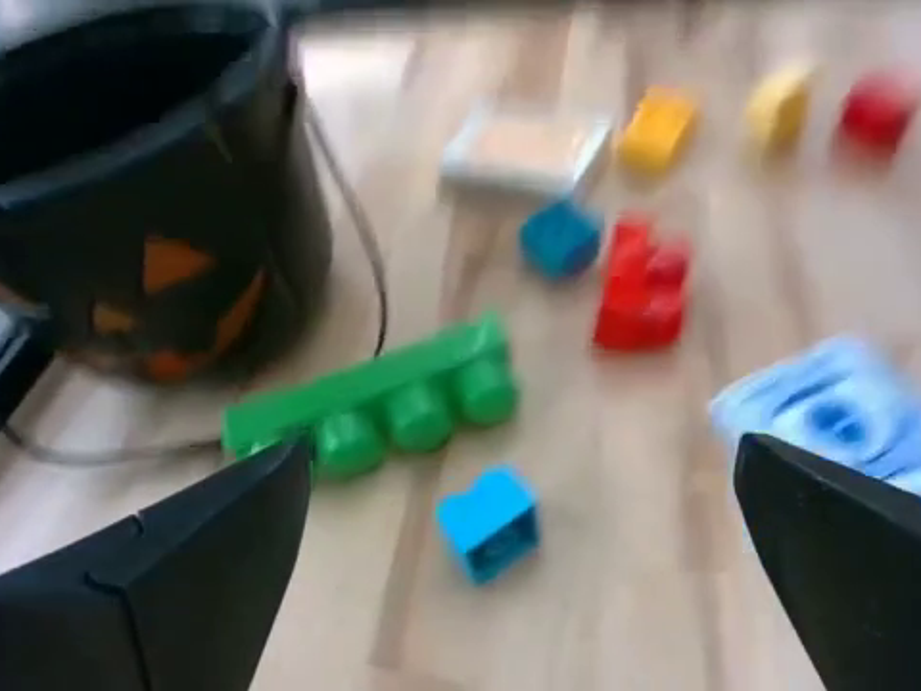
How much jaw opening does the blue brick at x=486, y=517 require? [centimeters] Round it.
3 centimeters
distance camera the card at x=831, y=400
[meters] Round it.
0.24 meters
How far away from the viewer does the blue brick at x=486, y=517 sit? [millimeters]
219 millimeters
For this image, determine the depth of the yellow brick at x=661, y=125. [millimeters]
376 millimeters
